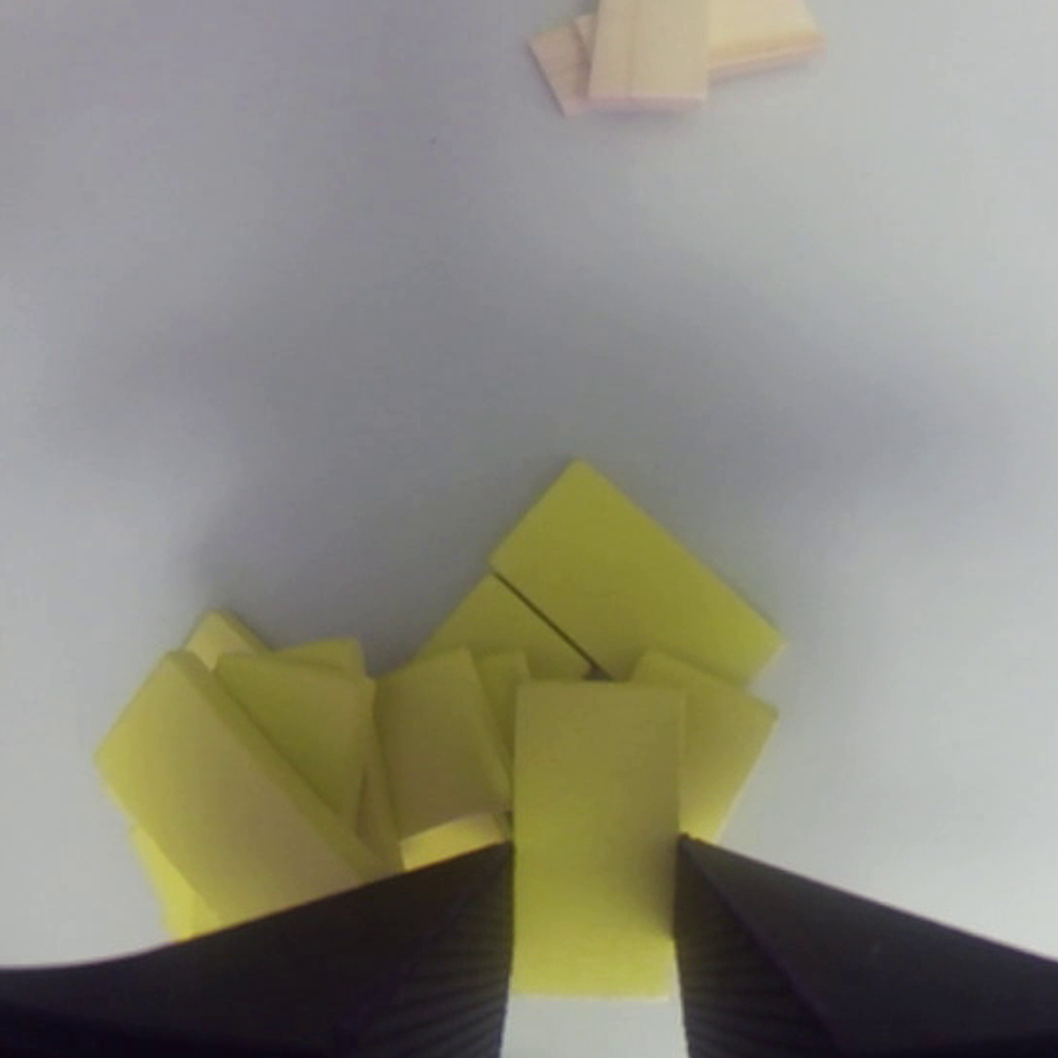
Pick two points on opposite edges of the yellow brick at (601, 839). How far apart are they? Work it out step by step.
Physical size ≈ 2.3 cm
Edge pixels: (516, 836), (674, 843)
Size in pixels = √((674 − 516)² + (843 − 836)²) = 158 px
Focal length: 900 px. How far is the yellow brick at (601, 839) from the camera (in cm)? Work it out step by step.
Distance from the camera = focal length × physical size / size in pixels = 900 × 2.3 / 158 = 13.1 cm
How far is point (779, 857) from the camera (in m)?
0.133
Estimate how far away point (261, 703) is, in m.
0.134
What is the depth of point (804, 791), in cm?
13.3
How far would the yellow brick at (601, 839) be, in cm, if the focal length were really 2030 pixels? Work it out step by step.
Distance from the camera = focal length × physical size / size in pixels = 2030 × 2.3 / 158 = 29.6 cm
